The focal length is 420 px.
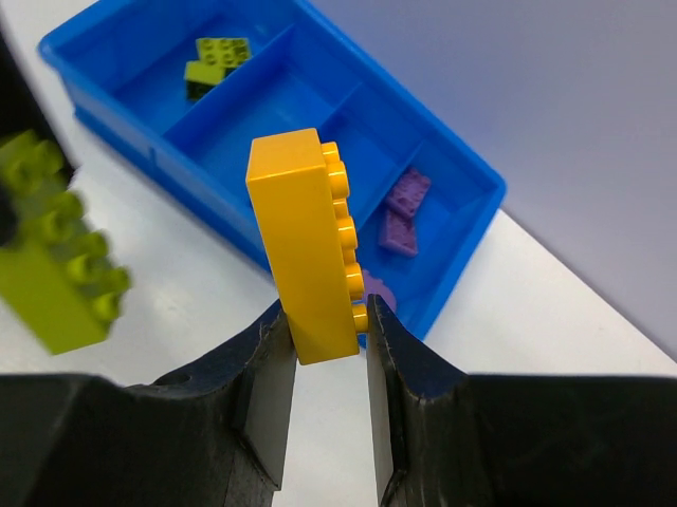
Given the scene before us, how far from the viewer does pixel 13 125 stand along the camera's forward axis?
0.121 meters

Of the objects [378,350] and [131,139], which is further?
[131,139]

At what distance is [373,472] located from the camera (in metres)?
0.367

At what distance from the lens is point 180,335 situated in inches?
13.39

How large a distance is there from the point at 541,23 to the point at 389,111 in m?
0.143

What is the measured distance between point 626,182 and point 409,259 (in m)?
0.218

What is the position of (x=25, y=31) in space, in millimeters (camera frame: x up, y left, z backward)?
(191, 279, -357)

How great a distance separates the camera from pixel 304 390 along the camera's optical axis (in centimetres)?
36.4

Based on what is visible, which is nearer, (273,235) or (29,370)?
(273,235)

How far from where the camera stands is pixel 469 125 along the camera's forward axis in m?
0.438

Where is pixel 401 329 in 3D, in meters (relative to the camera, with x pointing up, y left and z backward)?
(-0.020, -0.014, -0.107)

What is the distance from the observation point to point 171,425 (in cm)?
4.8

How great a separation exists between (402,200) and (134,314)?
260 millimetres

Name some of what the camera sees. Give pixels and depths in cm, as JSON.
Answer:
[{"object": "yellow brick", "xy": [302, 248], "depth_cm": 10.5}]

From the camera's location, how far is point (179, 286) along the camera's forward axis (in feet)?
1.146

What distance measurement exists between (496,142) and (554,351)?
0.248 m

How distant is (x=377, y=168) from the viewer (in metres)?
0.445

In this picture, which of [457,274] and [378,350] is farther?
[457,274]
